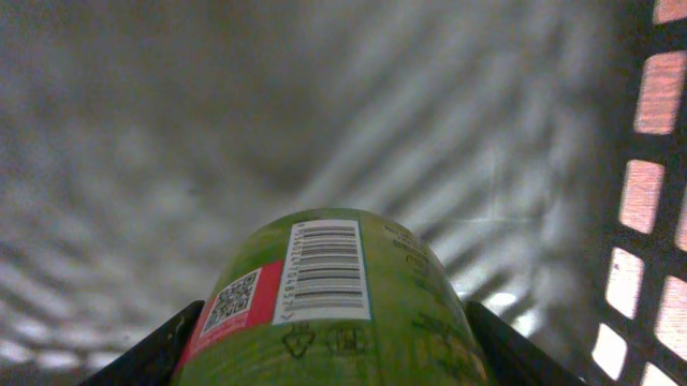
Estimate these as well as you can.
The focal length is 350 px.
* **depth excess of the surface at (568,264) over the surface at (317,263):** 87 millimeters.
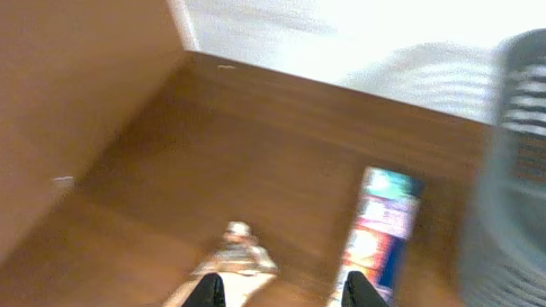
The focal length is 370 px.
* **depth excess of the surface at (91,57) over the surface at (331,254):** 114 millimeters.
